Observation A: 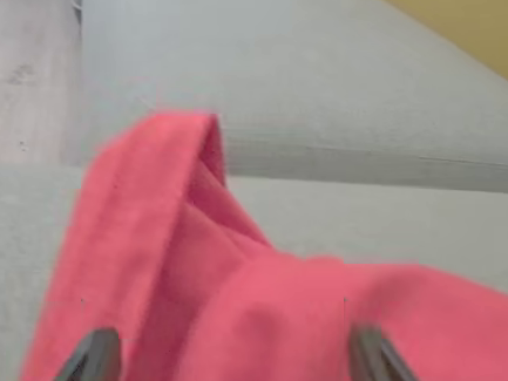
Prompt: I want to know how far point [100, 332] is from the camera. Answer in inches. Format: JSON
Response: {"value_in": 3.9}

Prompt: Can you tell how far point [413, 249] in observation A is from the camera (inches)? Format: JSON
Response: {"value_in": 11.8}

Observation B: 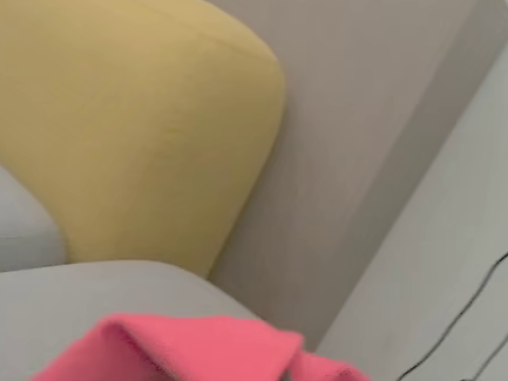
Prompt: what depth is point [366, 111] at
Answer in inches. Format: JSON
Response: {"value_in": 38.2}

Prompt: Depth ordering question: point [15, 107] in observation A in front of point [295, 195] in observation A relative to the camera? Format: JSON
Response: {"value": false}

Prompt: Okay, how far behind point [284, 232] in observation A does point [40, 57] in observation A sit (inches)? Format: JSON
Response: {"value_in": 49.3}

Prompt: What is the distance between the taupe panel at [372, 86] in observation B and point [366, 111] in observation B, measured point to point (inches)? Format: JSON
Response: {"value_in": 1.6}

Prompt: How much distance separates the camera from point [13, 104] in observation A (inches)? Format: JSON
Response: {"value_in": 49.7}

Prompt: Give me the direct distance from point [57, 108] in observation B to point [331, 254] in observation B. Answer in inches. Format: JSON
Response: {"value_in": 19.7}

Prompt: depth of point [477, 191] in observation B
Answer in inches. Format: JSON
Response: {"value_in": 44.2}

